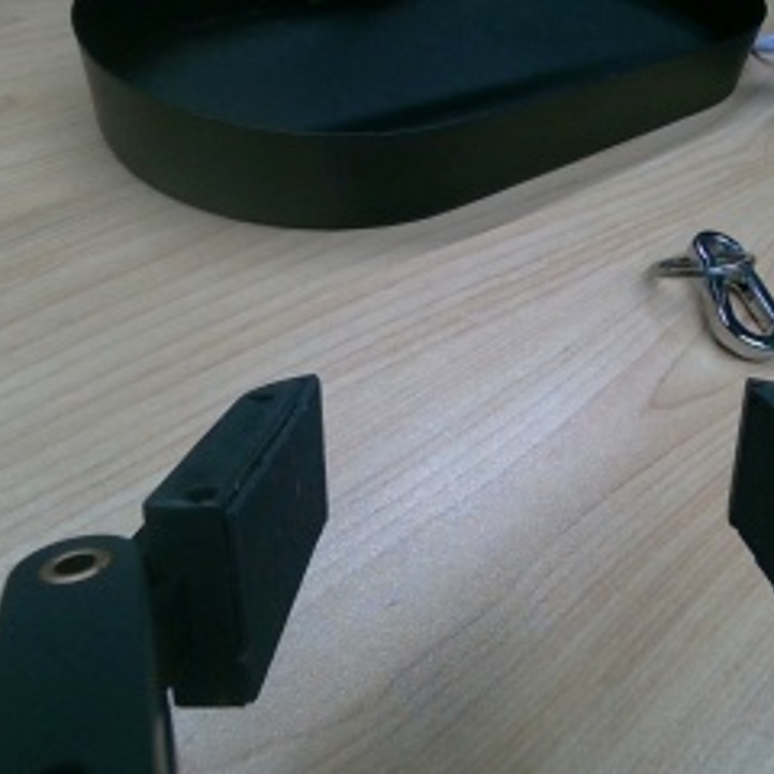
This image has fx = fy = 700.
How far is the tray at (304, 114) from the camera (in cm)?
25.7
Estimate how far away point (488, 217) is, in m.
0.223
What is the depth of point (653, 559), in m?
0.147
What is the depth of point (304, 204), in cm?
20.1
